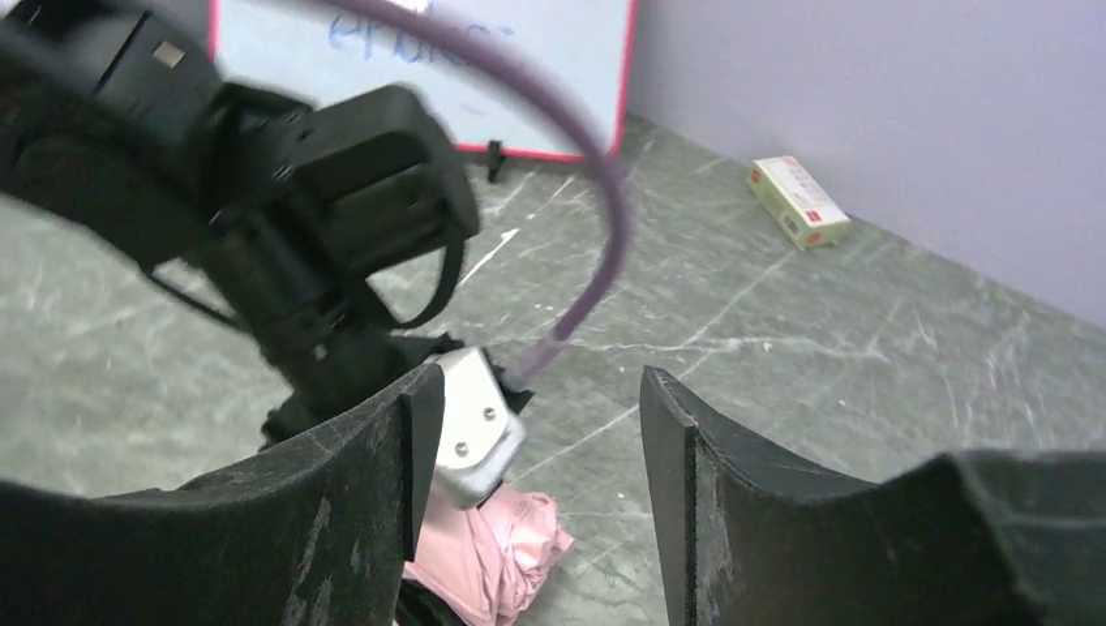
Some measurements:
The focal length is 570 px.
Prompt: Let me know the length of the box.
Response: 0.122 m

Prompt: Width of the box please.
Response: 0.061 m

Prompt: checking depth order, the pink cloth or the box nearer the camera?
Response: the pink cloth

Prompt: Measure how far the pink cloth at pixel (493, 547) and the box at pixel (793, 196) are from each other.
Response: 0.482 m

